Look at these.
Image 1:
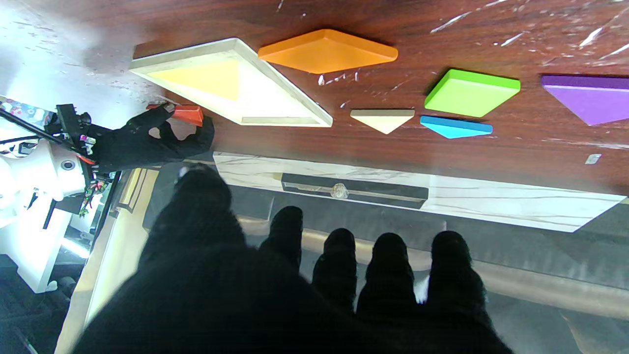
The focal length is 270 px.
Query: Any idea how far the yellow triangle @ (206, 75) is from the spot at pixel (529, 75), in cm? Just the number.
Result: 24.8
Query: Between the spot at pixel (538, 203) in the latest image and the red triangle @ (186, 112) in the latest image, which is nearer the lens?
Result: red triangle @ (186, 112) in the latest image
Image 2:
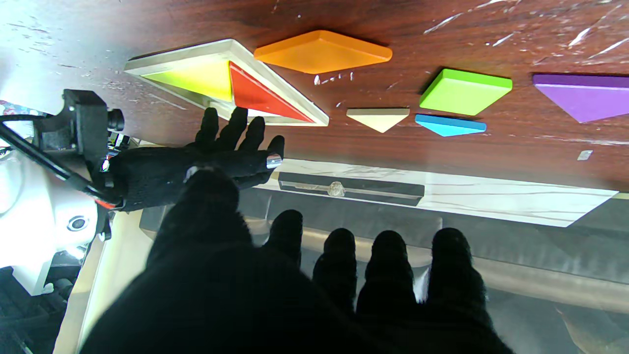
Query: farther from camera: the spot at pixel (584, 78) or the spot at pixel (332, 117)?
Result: spot at pixel (332, 117)
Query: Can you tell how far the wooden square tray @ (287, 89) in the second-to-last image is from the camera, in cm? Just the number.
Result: 24.5
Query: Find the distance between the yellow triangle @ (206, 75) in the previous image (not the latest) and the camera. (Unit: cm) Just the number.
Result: 24.0
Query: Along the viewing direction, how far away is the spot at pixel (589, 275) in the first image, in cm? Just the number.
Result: 44.7
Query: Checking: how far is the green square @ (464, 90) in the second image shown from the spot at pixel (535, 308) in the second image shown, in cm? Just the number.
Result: 49.3
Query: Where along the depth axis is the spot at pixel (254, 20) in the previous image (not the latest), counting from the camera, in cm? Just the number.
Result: 17.0
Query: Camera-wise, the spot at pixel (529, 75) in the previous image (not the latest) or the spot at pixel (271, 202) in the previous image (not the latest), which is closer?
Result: spot at pixel (529, 75) in the previous image (not the latest)
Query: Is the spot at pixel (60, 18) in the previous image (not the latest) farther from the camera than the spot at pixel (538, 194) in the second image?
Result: Nope
